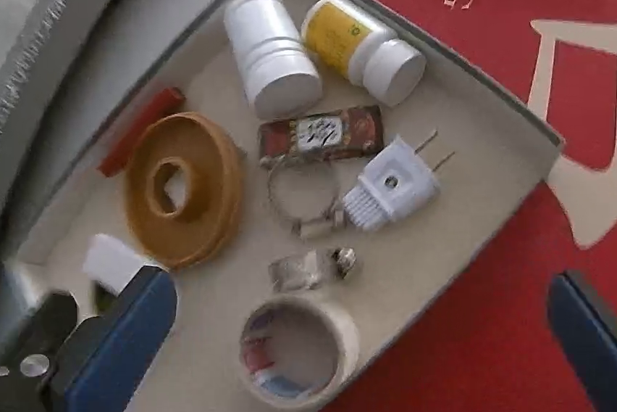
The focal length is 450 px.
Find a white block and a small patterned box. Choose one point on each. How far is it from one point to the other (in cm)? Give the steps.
White block: at (112, 263), depth ≈ 19.5 cm
Small patterned box: at (322, 134), depth ≈ 22.4 cm
Gap in the image plane ≈ 12.4 cm
Depth gap = 22.4 - 19.5 = 2.9 cm
Total distance = √(gap in the image plane² + depth gap²) = √(12.4² + 2.9²) = 12.7 cm
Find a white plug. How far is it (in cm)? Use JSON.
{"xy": [395, 187], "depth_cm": 20.0}
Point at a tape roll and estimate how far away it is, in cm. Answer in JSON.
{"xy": [298, 352], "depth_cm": 19.9}
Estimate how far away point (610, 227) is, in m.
0.186
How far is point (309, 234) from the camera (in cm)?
21.7
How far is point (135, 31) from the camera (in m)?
0.953
